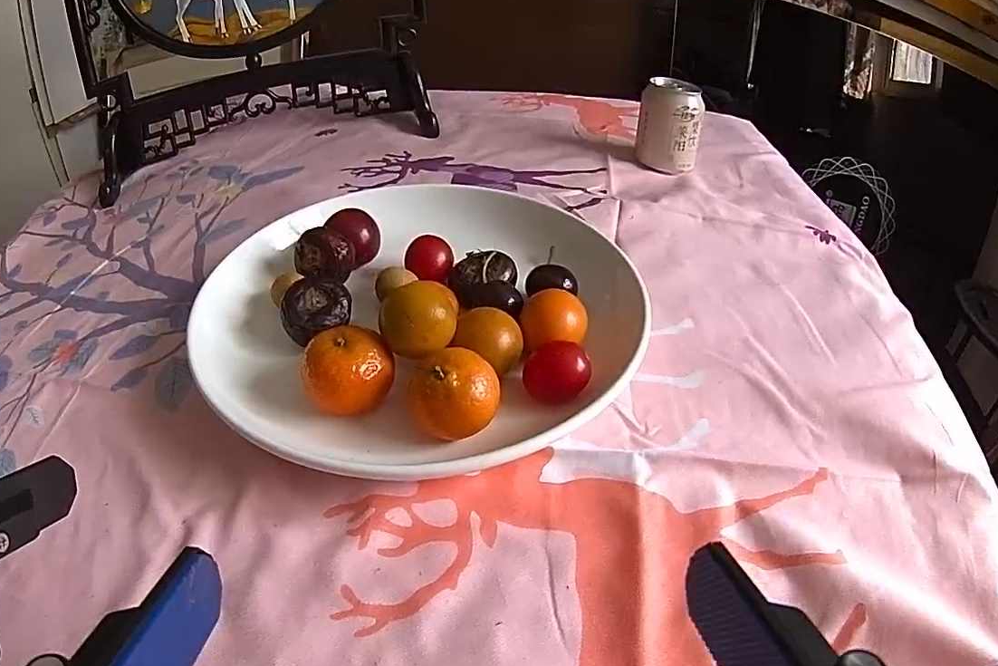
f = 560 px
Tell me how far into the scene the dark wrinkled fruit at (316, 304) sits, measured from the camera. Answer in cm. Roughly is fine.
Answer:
It's roughly 30 centimetres from the lens.
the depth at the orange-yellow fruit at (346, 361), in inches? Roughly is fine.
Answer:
Around 10 inches.
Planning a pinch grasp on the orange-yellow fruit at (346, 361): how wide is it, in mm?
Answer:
roughly 43 millimetres
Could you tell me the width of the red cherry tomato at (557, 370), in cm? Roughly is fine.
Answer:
I'd estimate 3 centimetres.
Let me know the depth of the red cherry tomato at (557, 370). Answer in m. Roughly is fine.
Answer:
I'd say 0.26 metres.
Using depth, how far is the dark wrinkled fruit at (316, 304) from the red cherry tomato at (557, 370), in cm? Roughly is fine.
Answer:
Approximately 14 centimetres.
